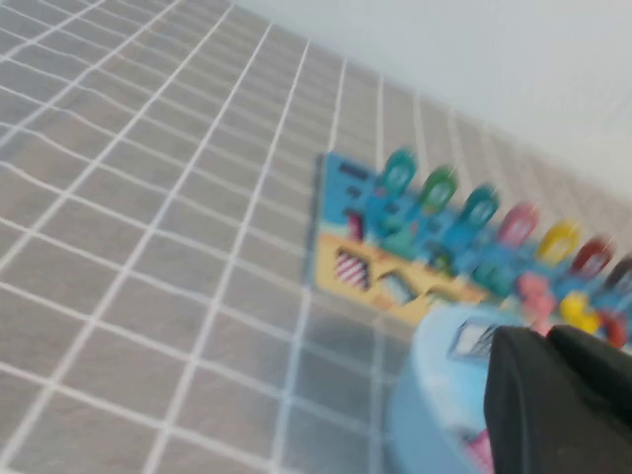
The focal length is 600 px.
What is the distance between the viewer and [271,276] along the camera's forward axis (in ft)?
1.16

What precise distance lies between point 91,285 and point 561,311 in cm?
34.2

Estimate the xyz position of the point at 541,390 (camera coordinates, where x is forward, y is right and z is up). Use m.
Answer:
(0.087, 0.032, -0.021)

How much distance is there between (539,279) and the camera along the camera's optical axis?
19.21 inches

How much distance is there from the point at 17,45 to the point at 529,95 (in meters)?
0.59

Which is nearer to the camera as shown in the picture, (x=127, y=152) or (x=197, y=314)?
(x=197, y=314)

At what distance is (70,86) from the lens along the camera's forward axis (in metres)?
0.43

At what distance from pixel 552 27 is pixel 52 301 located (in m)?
0.66

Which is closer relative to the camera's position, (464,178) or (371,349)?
(371,349)

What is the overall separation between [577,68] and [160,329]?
0.65 m

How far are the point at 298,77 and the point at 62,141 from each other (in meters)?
0.33

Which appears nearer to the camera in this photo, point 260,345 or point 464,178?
point 260,345

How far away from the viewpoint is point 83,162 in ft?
1.19

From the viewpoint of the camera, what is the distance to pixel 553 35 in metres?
0.72

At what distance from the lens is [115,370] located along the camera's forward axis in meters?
0.26

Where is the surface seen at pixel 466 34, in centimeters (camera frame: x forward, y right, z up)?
(73.2, 17.9, 25.3)

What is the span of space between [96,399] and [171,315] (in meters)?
0.06

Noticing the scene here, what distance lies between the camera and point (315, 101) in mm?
613

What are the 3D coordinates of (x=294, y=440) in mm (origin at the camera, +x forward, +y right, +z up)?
(268, -10, -88)

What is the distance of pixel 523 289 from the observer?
458mm

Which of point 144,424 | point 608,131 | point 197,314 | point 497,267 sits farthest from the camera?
point 608,131

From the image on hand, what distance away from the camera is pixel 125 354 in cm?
26.5

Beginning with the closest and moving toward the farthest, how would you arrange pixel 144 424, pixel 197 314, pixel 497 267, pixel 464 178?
pixel 144 424 < pixel 197 314 < pixel 497 267 < pixel 464 178
